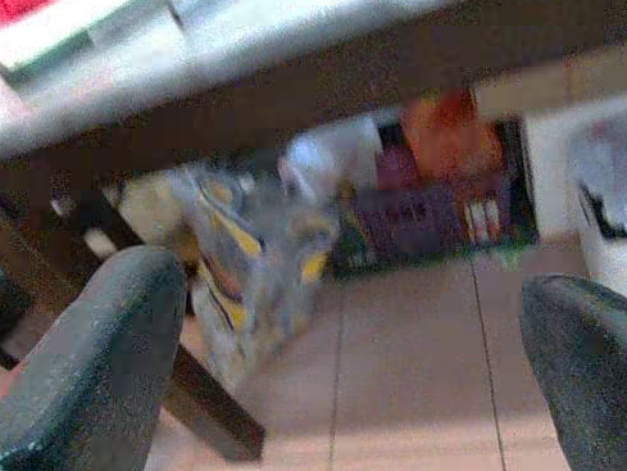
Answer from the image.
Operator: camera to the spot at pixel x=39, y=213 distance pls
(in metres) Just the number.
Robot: 0.526
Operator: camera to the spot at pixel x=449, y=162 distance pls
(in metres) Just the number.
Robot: 0.953
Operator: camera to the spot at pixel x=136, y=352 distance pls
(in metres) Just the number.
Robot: 0.077
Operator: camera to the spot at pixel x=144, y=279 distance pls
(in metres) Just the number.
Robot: 0.086
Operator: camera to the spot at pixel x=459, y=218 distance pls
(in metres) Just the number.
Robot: 1.016
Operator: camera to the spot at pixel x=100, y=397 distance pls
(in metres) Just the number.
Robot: 0.065
